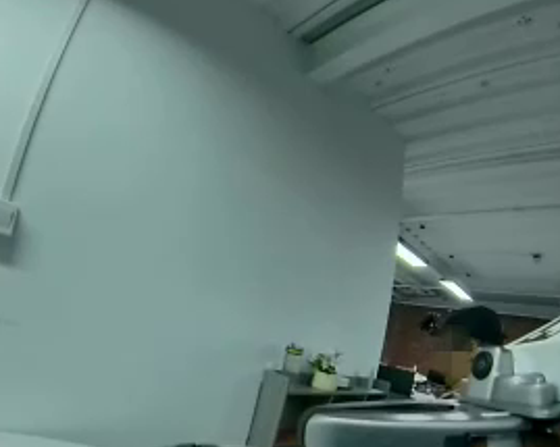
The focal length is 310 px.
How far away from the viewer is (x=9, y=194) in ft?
2.007

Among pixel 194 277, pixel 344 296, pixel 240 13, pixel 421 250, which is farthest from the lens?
pixel 421 250

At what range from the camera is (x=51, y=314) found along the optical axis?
64.8cm

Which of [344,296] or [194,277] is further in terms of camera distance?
[344,296]

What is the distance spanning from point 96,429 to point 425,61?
206.2cm

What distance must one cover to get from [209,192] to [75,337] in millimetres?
634

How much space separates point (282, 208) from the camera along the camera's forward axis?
4.245ft

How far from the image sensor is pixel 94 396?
0.690 m

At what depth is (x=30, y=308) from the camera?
61.3 cm

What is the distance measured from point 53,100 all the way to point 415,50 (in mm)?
1555

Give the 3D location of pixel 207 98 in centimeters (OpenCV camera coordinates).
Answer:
(-24.0, -45.3, 109.9)

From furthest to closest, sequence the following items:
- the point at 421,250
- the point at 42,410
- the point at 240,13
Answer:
the point at 421,250
the point at 240,13
the point at 42,410

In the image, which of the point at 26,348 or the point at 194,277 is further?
the point at 194,277

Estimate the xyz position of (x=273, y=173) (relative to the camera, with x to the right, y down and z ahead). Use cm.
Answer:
(-2.2, -19.9, 128.4)

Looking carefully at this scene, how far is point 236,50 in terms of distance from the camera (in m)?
1.228

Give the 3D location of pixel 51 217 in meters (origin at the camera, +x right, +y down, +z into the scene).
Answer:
(-0.591, -0.041, 0.688)

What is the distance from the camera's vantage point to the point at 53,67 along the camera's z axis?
2.389ft

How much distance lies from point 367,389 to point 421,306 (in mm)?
2806

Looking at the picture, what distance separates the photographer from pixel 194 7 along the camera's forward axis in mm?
1117

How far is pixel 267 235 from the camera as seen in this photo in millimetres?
1224

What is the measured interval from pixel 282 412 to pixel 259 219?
0.735 metres

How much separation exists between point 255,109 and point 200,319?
0.834 metres

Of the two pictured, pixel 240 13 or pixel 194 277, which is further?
pixel 240 13
